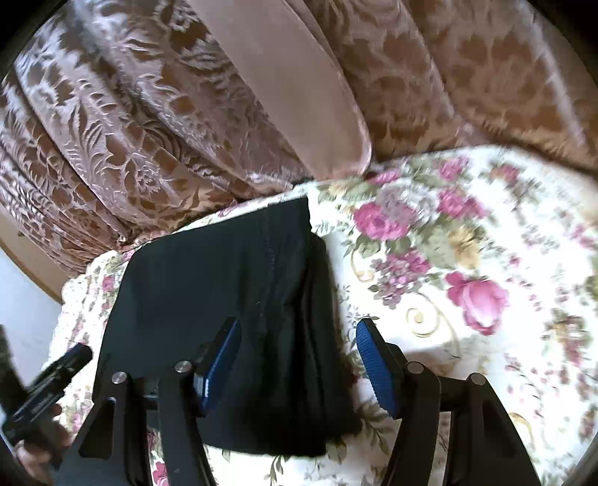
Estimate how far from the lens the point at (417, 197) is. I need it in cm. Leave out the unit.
24.1
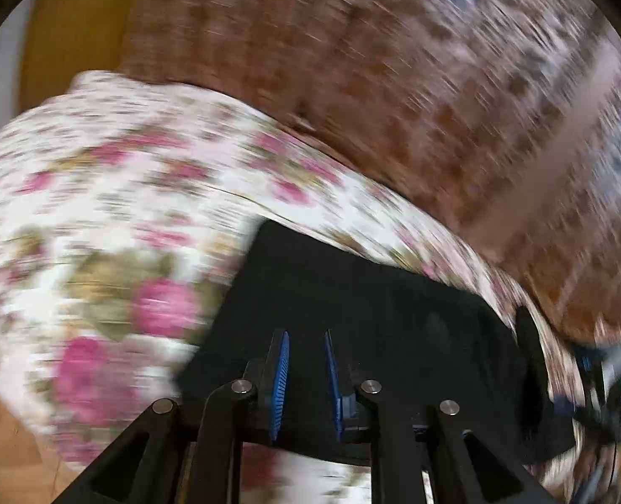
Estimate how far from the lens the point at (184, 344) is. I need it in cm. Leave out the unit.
16.4
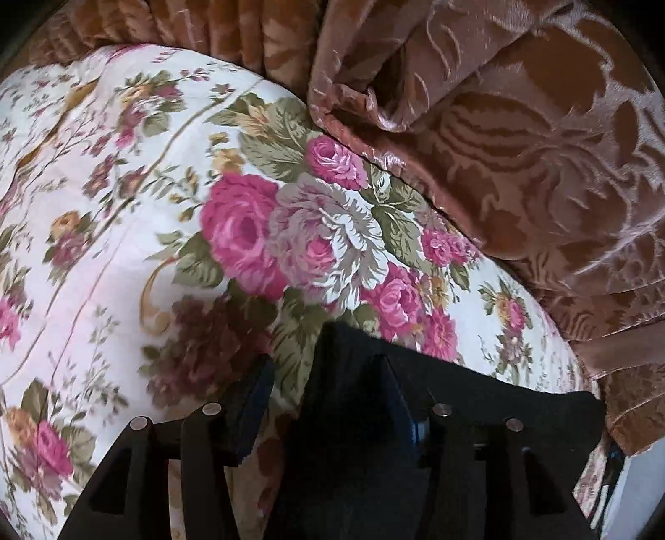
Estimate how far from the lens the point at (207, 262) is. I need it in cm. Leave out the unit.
10.3
